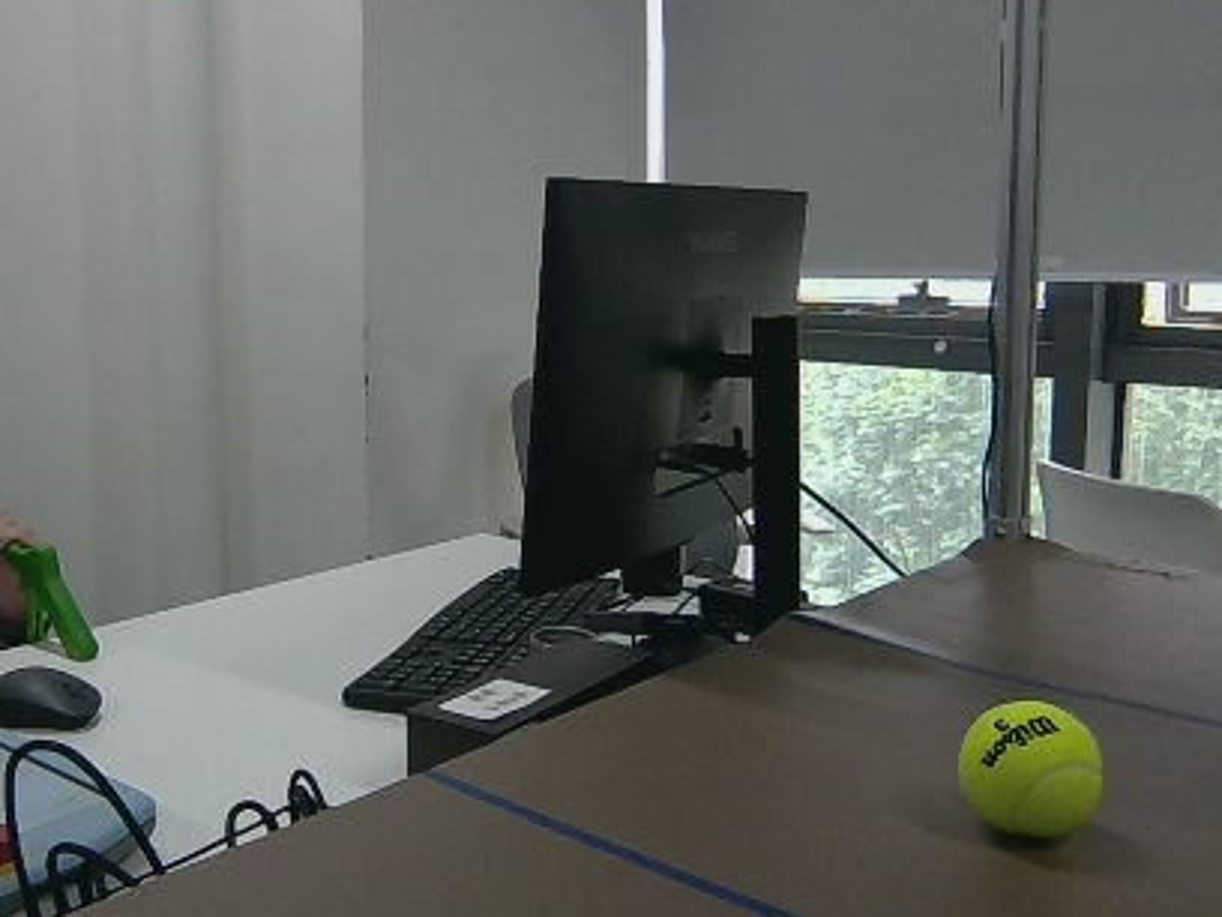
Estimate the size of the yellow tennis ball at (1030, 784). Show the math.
Real size ≈ 6.5 cm
Opposite edges: (1030, 702), (1030, 834)
Size in pixels = 834 - 702 = 132 px
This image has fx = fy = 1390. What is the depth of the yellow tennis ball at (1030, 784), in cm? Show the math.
Depth = focal length × real size / size in pixels = 1390 × 6.5 / 132 = 68.4 cm
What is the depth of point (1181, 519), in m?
1.942
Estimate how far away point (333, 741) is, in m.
1.129
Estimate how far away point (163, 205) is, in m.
2.609
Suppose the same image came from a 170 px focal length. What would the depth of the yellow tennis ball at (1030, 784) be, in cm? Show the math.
Depth = focal length × real size / size in pixels = 170 × 6.5 / 132 = 8.4 cm
